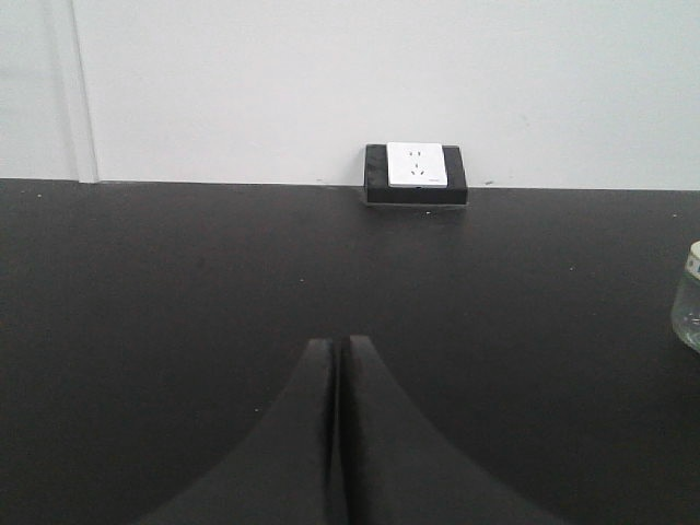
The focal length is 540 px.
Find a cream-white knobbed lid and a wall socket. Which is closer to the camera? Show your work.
Cream-white knobbed lid: pixel (693, 257), depth ≈ 42.8 cm
Wall socket: pixel (417, 164), depth ≈ 80.5 cm
Depths: 42.8 < 80.5
Closer to the camera: cream-white knobbed lid
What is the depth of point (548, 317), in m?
0.494
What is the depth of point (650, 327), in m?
0.480
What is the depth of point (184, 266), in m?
0.582
